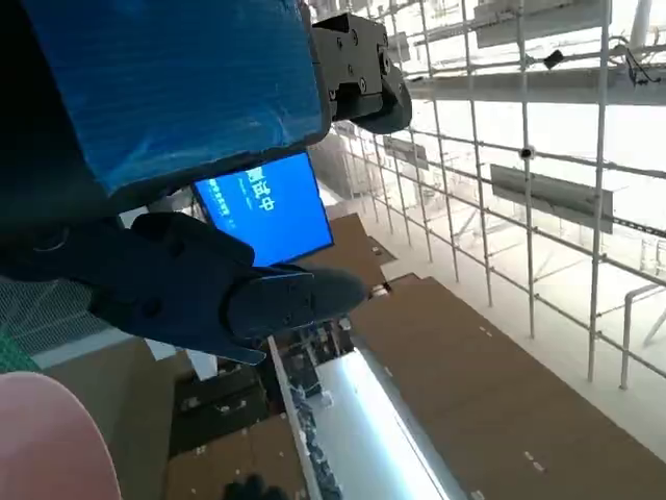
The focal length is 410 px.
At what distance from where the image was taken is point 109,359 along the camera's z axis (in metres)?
2.242

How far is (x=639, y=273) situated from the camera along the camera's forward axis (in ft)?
8.428

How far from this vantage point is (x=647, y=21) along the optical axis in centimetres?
199.7

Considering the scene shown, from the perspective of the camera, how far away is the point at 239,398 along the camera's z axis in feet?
9.318

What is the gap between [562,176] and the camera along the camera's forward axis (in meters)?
2.914

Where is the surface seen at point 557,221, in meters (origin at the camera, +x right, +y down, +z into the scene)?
(1.717, -0.238, 3.088)

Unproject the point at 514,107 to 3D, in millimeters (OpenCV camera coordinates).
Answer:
(1420, -1123, 3147)

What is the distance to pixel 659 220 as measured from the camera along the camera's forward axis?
2372 mm

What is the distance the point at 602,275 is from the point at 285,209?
260.4cm

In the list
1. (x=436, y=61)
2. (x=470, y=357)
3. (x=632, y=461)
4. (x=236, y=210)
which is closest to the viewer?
(x=236, y=210)

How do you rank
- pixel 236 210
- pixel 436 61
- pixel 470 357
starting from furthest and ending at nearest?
pixel 436 61
pixel 470 357
pixel 236 210

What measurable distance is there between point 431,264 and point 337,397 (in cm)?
195.8

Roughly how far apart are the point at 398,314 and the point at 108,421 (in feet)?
6.962

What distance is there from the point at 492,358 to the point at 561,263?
41.50 inches

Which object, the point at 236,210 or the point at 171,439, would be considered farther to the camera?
the point at 171,439

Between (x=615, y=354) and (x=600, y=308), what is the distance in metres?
0.316

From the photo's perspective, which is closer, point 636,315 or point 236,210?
point 236,210

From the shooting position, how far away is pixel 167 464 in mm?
2446

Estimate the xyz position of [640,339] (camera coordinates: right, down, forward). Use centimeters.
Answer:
(198.6, 55.6, 259.8)

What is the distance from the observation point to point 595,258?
110.26 inches

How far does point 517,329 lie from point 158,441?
2704 millimetres

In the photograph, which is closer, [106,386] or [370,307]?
[106,386]

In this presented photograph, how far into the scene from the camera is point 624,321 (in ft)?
8.742
